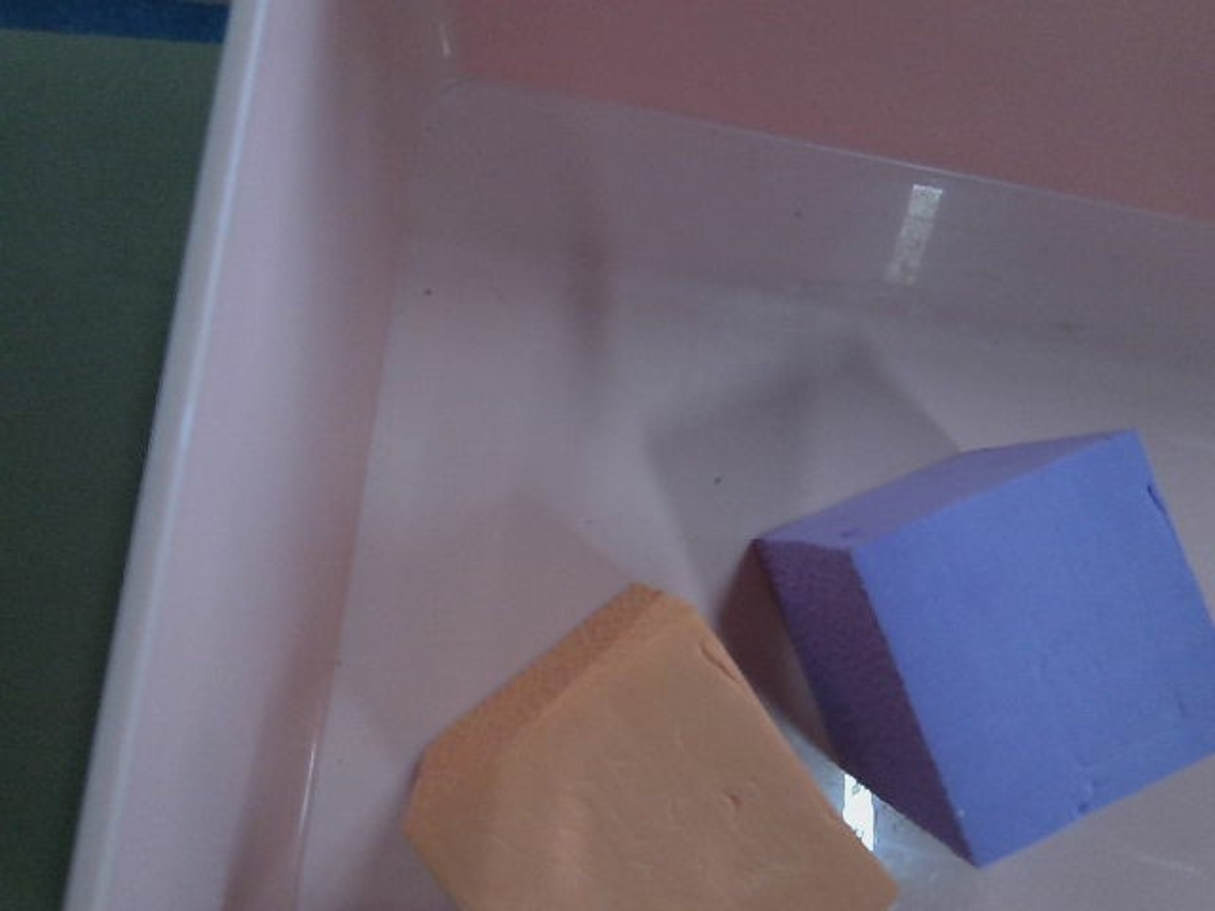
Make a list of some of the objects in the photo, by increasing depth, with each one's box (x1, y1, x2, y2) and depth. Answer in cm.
orange foam block: [404, 586, 896, 911]; 14.5 cm
purple foam block: [759, 433, 1215, 864]; 15.4 cm
pink plastic bin: [68, 0, 1215, 911]; 20.5 cm

